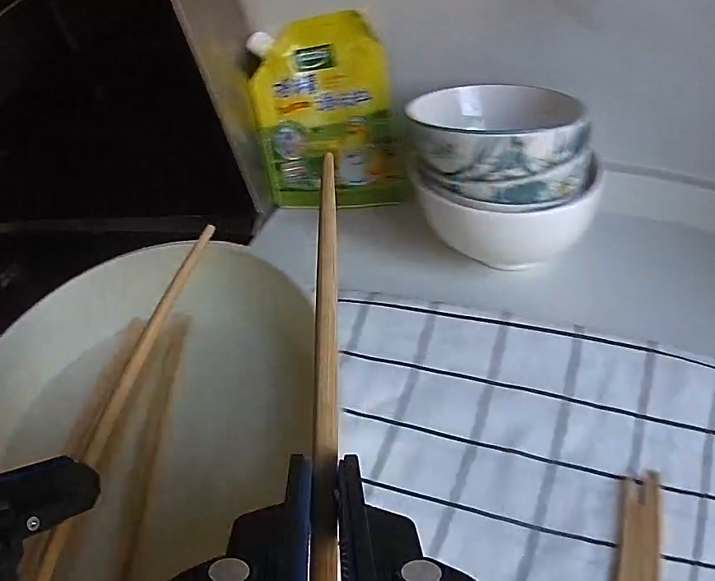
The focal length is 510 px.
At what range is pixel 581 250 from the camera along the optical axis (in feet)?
1.201

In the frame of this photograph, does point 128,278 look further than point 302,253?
No

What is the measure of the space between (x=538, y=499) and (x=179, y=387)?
226mm

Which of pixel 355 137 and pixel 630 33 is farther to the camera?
pixel 355 137

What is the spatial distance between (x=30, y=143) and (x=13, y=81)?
88 mm

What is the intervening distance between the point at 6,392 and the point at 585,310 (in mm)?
424

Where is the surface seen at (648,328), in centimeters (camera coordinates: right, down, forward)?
(19.8, 2.0, 30.3)

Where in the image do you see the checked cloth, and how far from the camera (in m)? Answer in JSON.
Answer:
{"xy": [647, 414], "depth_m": 0.249}

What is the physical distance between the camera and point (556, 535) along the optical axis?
0.719 feet

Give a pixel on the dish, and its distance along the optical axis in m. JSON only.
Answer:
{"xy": [253, 356], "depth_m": 0.313}

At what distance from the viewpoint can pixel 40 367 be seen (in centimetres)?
33.1

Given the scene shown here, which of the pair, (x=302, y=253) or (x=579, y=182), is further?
(x=302, y=253)

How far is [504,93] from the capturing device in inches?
13.35

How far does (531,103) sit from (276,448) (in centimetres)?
28.5

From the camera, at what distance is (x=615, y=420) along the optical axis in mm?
253

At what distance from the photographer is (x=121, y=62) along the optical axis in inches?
14.76

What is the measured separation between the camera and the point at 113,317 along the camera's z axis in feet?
1.164

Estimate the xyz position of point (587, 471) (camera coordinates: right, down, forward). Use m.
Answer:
(0.125, 0.093, 0.240)

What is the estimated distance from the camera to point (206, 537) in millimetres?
229
